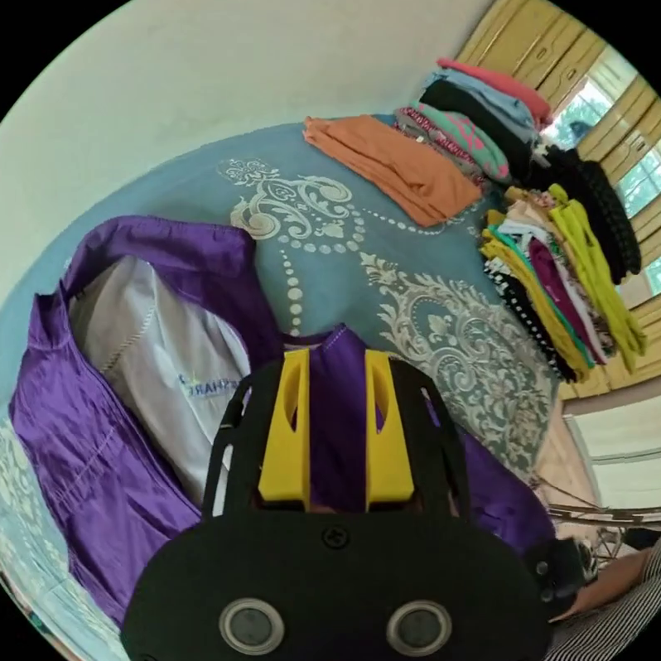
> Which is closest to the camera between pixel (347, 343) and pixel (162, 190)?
Pixel (347, 343)
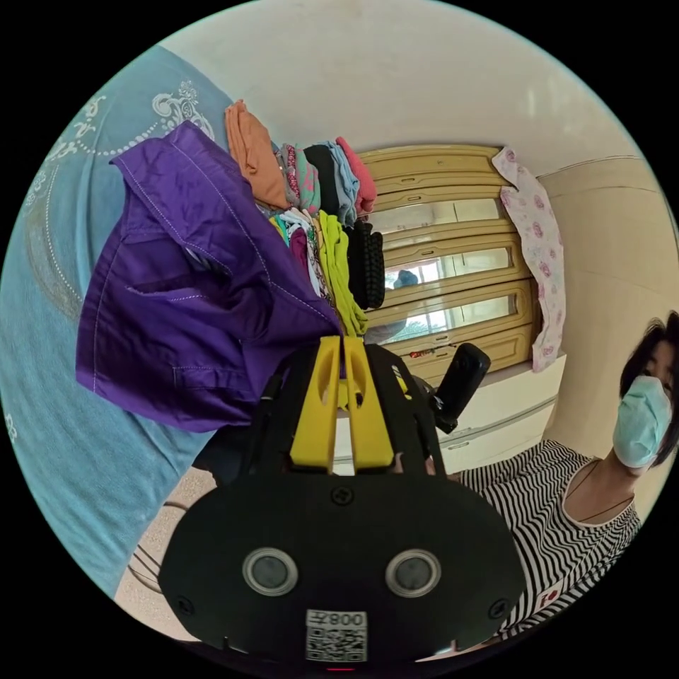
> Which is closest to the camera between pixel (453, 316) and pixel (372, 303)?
Pixel (372, 303)
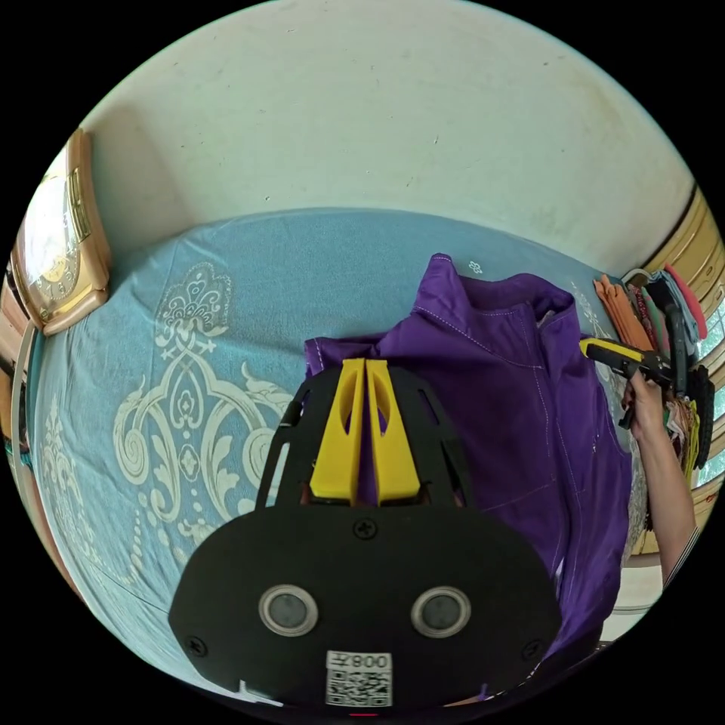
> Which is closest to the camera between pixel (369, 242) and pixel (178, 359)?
Pixel (178, 359)
